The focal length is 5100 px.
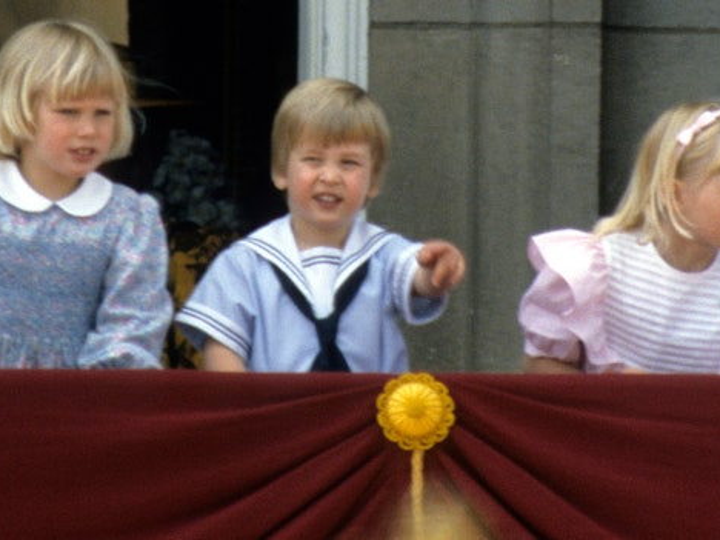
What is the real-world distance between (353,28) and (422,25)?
0.77 ft

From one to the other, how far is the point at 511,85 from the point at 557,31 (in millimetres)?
220

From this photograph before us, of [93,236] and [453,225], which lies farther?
[453,225]

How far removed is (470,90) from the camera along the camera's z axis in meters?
15.2

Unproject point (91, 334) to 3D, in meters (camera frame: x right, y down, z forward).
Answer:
(-0.55, 0.13, 10.43)

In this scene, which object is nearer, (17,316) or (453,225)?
(17,316)

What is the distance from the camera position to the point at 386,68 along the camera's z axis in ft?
49.9

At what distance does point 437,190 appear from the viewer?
1526 centimetres

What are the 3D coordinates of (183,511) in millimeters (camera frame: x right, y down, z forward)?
(-308, 422, 8897)

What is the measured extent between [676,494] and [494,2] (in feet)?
20.5

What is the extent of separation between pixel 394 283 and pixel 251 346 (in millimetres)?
350

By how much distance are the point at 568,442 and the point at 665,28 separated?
675cm

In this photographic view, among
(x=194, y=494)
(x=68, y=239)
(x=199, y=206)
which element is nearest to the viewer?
(x=194, y=494)

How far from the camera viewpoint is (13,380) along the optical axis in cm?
882

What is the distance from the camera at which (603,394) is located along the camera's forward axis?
29.8 feet

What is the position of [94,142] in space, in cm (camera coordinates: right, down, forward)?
(-55, -26, 1054)

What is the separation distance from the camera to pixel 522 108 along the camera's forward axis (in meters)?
15.2

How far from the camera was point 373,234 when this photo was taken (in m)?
11.2

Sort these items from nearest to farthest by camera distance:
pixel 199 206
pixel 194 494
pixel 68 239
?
pixel 194 494 → pixel 68 239 → pixel 199 206

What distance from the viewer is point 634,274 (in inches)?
429

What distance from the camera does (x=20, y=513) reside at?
881 cm

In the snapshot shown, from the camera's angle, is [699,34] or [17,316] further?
[699,34]

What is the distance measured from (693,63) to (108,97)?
5.36m
